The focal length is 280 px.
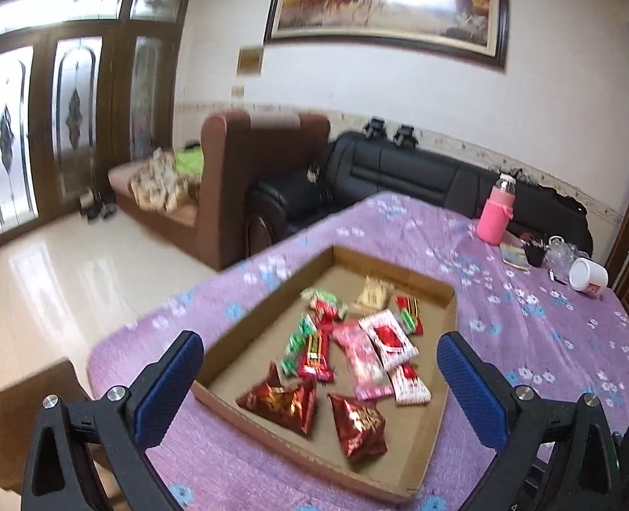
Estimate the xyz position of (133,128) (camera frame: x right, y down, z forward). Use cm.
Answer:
(-197.8, -136.5, 231.2)

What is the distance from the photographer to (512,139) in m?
1.31

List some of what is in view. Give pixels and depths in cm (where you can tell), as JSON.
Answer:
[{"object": "wooden bench", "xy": [29, 403]}, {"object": "black sofa", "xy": [413, 173], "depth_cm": 151.4}, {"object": "brown armchair", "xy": [250, 160], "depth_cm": 137.6}, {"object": "shallow cardboard tray", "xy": [447, 309], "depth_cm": 36.2}]

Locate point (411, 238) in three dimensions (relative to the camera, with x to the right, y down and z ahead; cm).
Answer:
(20.8, -3.6, 56.6)

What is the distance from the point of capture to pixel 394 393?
0.23 m

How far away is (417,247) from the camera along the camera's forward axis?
0.53 metres

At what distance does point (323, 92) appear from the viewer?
1838 millimetres

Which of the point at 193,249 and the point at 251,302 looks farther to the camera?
the point at 193,249

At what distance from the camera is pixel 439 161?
1.46 m

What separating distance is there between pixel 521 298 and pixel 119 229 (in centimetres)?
258.3

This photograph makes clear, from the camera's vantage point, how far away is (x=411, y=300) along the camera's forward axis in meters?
0.35

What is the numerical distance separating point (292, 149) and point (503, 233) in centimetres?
132.2

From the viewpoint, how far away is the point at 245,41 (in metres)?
1.95

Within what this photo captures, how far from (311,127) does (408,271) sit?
5.136ft

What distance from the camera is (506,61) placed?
110.0 centimetres

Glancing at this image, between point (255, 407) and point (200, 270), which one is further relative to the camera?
point (200, 270)

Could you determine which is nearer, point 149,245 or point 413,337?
point 413,337

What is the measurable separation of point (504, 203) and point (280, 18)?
231.3 centimetres
